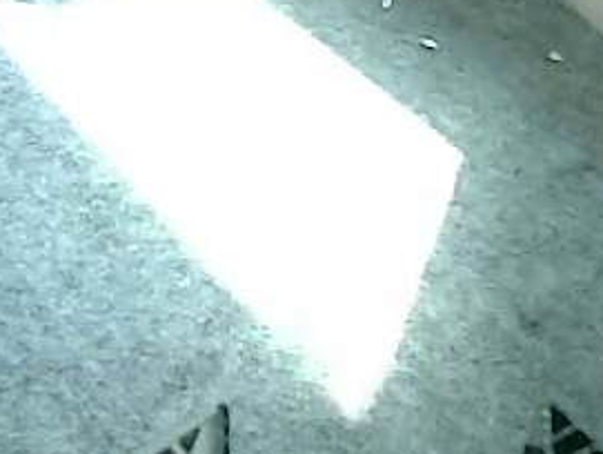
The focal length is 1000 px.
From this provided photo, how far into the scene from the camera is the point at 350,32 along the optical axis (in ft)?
1.779

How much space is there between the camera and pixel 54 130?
41.3 cm

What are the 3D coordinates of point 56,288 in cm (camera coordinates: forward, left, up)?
(33.7, 8.1, -2.1)

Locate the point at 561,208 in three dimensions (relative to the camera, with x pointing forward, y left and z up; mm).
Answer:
(440, -115, 8)

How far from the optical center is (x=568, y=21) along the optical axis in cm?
60.6

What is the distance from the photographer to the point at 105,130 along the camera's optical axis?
0.421 meters

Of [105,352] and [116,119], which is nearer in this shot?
[105,352]

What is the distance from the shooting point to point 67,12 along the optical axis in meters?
0.501

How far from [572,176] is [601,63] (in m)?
0.137

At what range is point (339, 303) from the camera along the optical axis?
0.358 metres

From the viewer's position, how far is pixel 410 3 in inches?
23.03

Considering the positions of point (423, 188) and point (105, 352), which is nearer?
point (105, 352)

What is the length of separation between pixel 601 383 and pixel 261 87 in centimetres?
21.5

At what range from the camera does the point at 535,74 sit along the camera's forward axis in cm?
54.3

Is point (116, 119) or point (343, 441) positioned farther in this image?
point (116, 119)

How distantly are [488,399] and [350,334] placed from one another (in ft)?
0.170

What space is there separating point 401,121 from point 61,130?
0.517 ft

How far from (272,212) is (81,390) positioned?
12.2 cm

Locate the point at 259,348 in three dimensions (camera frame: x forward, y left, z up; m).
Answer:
(0.331, 0.014, -0.040)

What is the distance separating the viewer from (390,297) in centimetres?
36.5

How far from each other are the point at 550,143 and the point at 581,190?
3.8 centimetres
